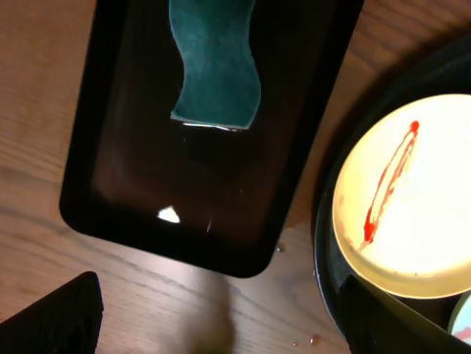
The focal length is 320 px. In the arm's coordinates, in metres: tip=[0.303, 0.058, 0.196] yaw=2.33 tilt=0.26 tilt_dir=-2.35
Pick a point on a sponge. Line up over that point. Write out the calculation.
Sponge: at (214, 59)
Going straight down, the gripper lands at: (221, 170)
Offset right in the picture: about -0.007 m
Offset up in the picture: about 0.095 m
Picture right, in the arm's axes = (cos(yaw), sin(yaw)) = (cos(2.33), sin(2.33)) = (-0.688, 0.725)
Picture up, in the arm's axes = (-sin(yaw), cos(yaw)) = (-0.725, -0.688)
Move = offset right * picture right + offset up * picture up = -0.007 * (-0.688, 0.725) + 0.095 * (-0.725, -0.688) = (-0.064, -0.070) m
Target = tip + move = (0.303, 0.058) + (-0.064, -0.070) = (0.239, -0.012) m
Distance to move = sqrt((-0.064)^2 + (-0.070)^2) = 0.095 m
Lined up already (within 0.02 m)? 0.095 >= 0.02, so no
